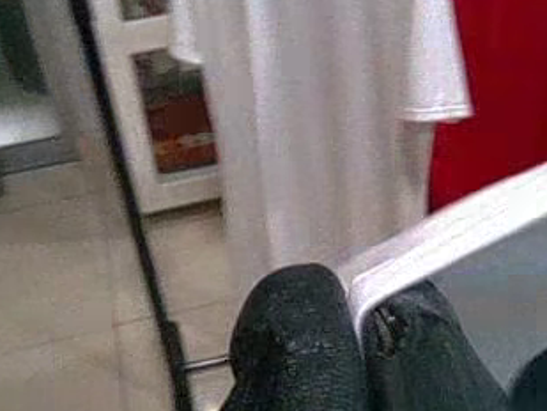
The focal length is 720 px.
(1) Looking at this photo, what's the depth of pixel (236, 232)? In cm, please. Leave out the unit.
Solution: 107.6
(2) Please verify whether the lens is less than 130cm from pixel (438, 46). (yes/no)
Solution: yes
(3) the depth at pixel (254, 309)? In cm, please. Leave out the unit.
Solution: 8.5
(4) Along the viewing direction, how far away is pixel (374, 29)? In cm, please. Leave out the unit.
Solution: 79.3
(5) Which has the larger distance to the camera, pixel (277, 229) or pixel (439, 257)?
Solution: pixel (277, 229)
(6) How far from the camera would you say pixel (239, 364) is? In cm, please. Leave out the unit.
Solution: 7.7
(7) How far would I have to move to get from pixel (239, 364) to pixel (439, 257) in a straight line? In cm, please. Leave out the unit.
Solution: 3.0
